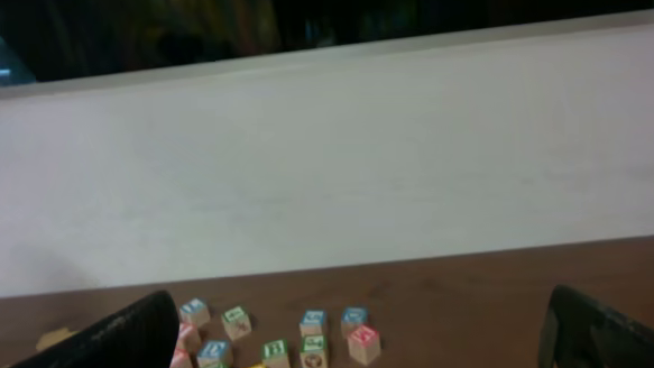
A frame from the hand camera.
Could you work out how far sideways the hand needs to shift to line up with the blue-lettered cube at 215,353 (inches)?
Left by 6.9in
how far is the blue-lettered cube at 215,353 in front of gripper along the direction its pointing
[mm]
Roughly 250mm
